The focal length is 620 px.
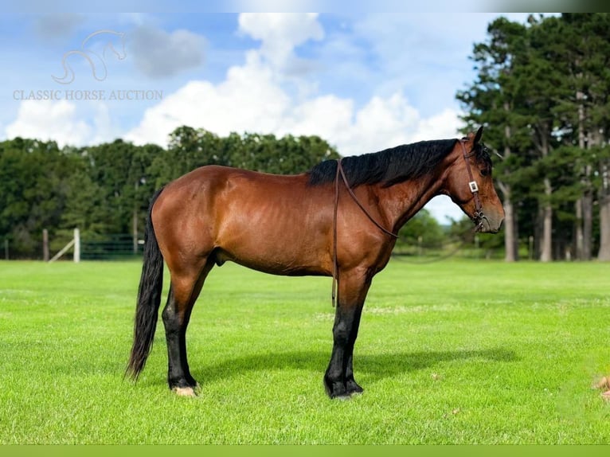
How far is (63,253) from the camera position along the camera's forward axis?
46.8 meters

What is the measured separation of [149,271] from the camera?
654 centimetres

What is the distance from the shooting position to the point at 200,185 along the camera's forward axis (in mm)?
6258

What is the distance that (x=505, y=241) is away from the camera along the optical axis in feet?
162

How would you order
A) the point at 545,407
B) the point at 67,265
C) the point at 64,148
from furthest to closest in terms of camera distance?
the point at 64,148
the point at 67,265
the point at 545,407

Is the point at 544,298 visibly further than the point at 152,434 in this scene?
Yes

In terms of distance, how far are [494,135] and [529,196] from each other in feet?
17.1

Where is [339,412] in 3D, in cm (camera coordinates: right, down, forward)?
(30, 160, 538)

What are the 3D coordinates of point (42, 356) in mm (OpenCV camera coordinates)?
(-3349, 1631, 7855)

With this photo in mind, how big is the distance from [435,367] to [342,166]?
110 inches

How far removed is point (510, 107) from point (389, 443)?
46106 mm

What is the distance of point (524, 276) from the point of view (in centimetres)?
2739

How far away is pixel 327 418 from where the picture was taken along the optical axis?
517 centimetres

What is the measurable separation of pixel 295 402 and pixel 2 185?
56.3m

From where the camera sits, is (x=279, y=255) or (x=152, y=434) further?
(x=279, y=255)

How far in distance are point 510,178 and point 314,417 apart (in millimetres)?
39588

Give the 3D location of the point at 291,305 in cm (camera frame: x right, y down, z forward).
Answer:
(-32, 187, 1497)

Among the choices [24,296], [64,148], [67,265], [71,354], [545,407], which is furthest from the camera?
[64,148]

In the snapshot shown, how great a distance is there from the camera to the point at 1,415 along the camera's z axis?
5117 millimetres

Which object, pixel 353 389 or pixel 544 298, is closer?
pixel 353 389

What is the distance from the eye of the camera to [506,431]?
193 inches

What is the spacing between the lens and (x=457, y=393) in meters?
6.01

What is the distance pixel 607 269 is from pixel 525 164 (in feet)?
59.3
